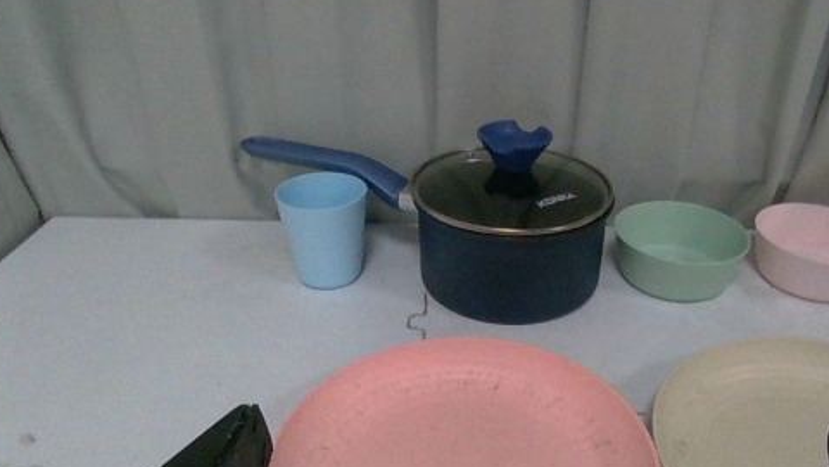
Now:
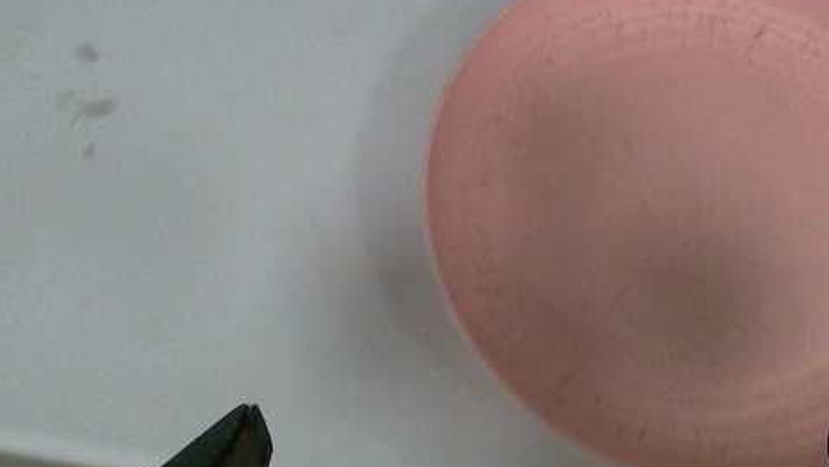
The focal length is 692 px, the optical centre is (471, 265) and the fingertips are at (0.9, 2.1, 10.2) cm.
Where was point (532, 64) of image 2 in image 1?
[348, 415]
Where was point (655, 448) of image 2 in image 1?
out of view
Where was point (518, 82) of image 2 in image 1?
[338, 425]
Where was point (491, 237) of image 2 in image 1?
out of view
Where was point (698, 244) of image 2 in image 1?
out of view
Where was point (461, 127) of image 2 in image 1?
[295, 450]
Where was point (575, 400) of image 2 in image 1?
out of view
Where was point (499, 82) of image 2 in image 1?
[324, 425]
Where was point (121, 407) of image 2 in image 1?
out of view
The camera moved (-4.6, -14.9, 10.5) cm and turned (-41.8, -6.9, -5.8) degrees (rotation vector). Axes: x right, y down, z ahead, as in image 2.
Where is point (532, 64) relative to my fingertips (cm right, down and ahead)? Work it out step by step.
Match in image 1: (348, 415)
Lens distortion: small
With the camera's turn undone = (348, 415) rotated by (41.8, 6.9, 5.8) degrees = (439, -137)
Shift in y = -137 - 64 = -201 px
Pixels from centre = -137 - 265 = -402 px
Depth = (focal length * move down - pixels from centre * move ahead) / shift = (692 * (-14.9) - (-402) * 10.5) / (-201) = (-10310.8 - (-4221)) / (-201) = -6089.8 / (-201) = 30.3 cm
Right of the camera = (x - centre x) * depth / focal length = (532 - 471) * 30.3 / 692 = 2.7 cm
Down from the camera = (y - centre y) * depth / focal length = (64 - 265) * 30.3 / 692 = -8.8 cm
Offset = (right, down, depth) - fingertips = (2.7, -8.8, 30.3) - (0.9, 2.1, 10.2) = (1.8, -10.9, 20.1) cm
Would the fingertips close on that exact spot? no
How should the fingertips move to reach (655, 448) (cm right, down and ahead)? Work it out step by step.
Match in image 1: out of view, so can't triangulate
Estimated depth ~ 24.9 cm
Right of the camera = (x - centre x) * depth / focal length = (655 - 471) * 24.9 / 692 = 6.6 cm
Down from the camera = (y - centre y) * depth / focal length = (448 - 265) * 24.9 / 692 = 6.6 cm
Offset = (right, down, depth) - fingertips = (6.6, 6.6, 24.9) - (0.9, 2.1, 10.2) = (5.7, 4.5, 14.7) cm
Would the fingertips close on that exact spot? no
